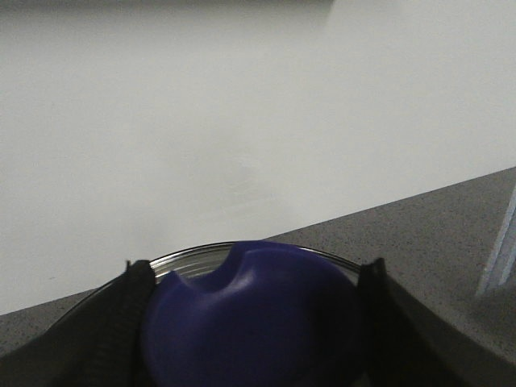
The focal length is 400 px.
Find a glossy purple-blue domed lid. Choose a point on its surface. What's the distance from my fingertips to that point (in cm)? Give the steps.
Where the fingertips would meet: at (257, 290), depth: about 11.6 cm
Glossy purple-blue domed lid: at (271, 320), depth: about 11.3 cm
Forward = object depth - fingertip depth = 11.3 - 11.6 = -0.3 cm
Right of the fingertips: about 0.4 cm
Down from the fingertips: about 0.8 cm
Straight-line distance = sqrt(forward^2 + right^2 + down^2) = sqrt((-0.3)^2 + 0.4^2 + 0.8^2) = 0.9 cm
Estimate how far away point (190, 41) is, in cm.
33.6
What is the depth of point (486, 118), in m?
0.549
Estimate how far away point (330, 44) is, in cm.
39.9
